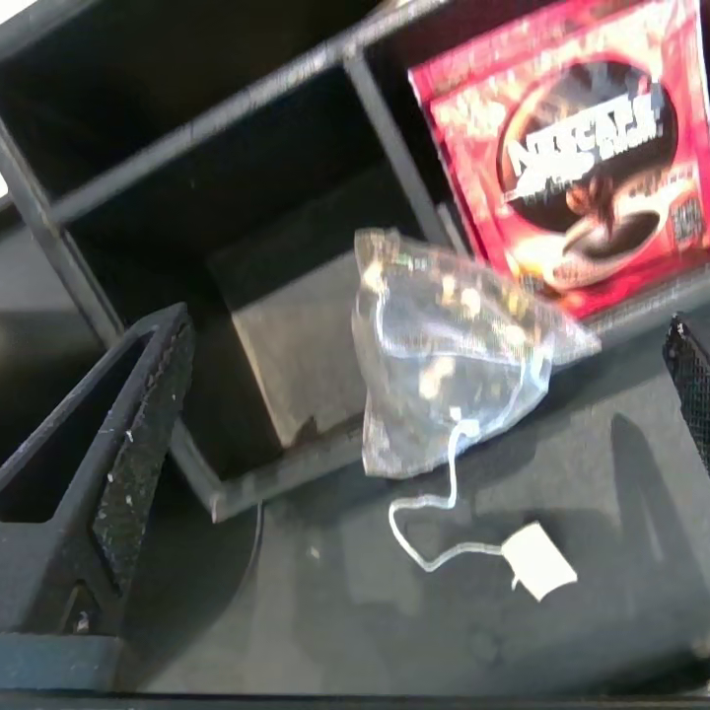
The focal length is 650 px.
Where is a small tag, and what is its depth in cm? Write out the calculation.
Pixel: (540, 559)
Edges: (513, 534), (552, 590)
Apparent size = sqrt((552 - 513)^2 + (590 - 534)^2) = 68 px
True size ≈ 2.2 cm
Distance from the camera = focal length * true size / apparent size = 650 * 2.2 / 68 = 21.0 cm
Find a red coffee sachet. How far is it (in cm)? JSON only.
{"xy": [584, 147], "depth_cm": 16.2}
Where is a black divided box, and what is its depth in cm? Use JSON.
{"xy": [41, 206], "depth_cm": 14.8}
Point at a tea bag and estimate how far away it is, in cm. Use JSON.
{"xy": [442, 355], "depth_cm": 12.9}
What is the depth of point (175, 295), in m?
0.188
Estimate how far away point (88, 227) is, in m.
0.154
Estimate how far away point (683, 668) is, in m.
0.208
